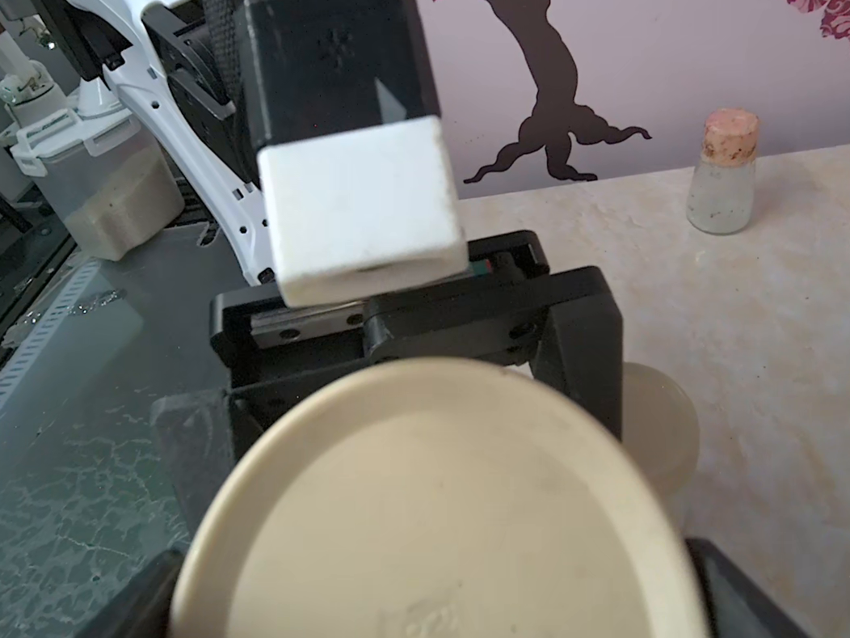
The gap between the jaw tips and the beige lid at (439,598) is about 1.9 centimeters.
